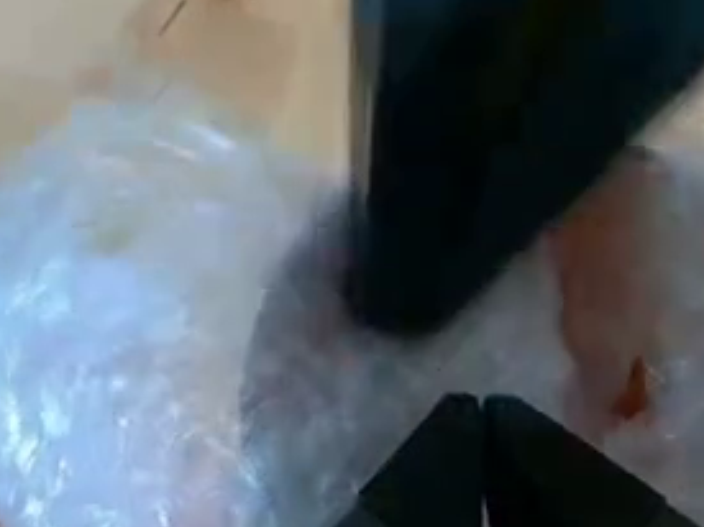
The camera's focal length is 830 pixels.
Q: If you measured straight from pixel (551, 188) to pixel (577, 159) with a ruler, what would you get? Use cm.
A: around 0.5 centimetres
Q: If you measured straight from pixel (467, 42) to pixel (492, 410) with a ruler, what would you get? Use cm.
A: around 4.4 centimetres
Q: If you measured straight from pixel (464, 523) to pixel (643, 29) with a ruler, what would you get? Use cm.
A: around 4.9 centimetres
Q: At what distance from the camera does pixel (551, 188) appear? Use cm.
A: around 9.2 centimetres
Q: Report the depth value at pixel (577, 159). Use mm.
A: around 89 millimetres
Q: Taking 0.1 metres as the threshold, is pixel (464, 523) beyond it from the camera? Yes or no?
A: no
